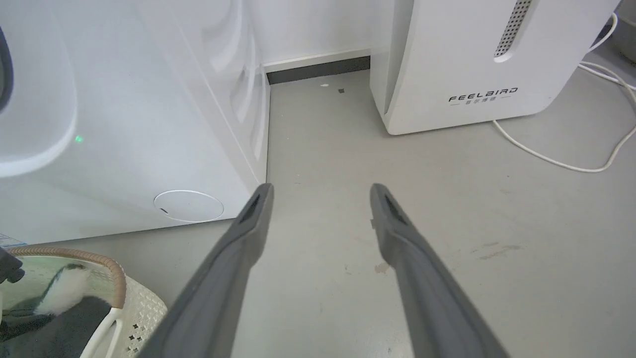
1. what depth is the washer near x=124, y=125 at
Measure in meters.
The estimated depth of the washer near x=124, y=125 from the camera is 0.282 m.
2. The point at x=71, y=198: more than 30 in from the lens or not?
Nope
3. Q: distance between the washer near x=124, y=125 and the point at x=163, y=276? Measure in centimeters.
Measured in 3D, the distance from the washer near x=124, y=125 to the point at x=163, y=276 is 30.5 cm.
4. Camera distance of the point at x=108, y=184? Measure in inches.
Measured from the camera, the point at x=108, y=184 is 14.3 in away.
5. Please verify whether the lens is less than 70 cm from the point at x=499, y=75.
Yep
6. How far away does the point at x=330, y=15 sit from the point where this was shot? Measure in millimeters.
The camera sees the point at x=330, y=15 at a depth of 676 mm.
